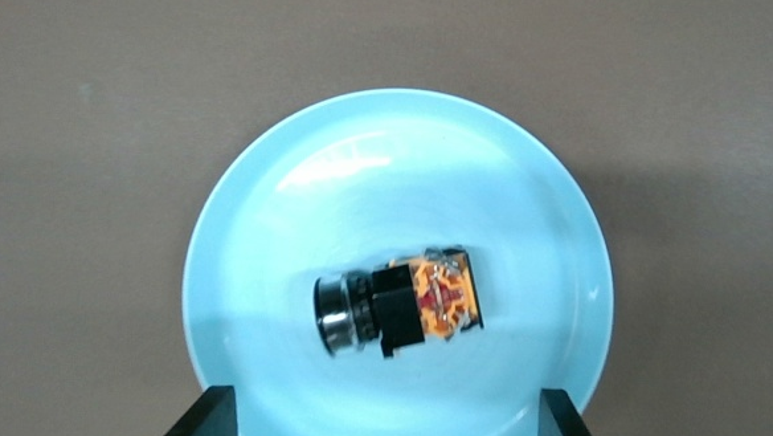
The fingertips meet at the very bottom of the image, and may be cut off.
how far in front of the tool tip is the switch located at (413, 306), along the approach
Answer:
About 5 cm
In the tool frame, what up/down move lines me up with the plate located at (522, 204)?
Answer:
6 cm up
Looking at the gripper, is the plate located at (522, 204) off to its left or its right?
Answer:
Right
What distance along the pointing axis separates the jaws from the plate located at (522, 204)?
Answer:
About 7 cm
